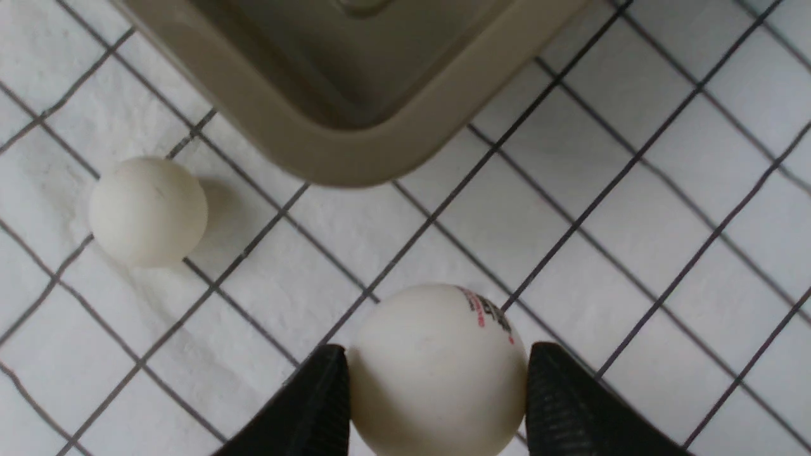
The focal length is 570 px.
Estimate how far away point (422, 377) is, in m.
0.11
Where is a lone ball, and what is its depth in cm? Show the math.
Position in the image: (147, 211)
Opposite edges: (148, 156), (148, 268)
Apparent size = 268 − 156 = 112 px
True size ≈ 4.1 cm
Depth = focal length × true size ÷ apparent size = 570 × 4.1 ÷ 112 = 20.9 cm
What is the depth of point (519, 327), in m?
0.25
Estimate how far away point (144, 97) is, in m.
0.24
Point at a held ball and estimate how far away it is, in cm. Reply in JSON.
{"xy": [437, 373], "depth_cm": 10.8}
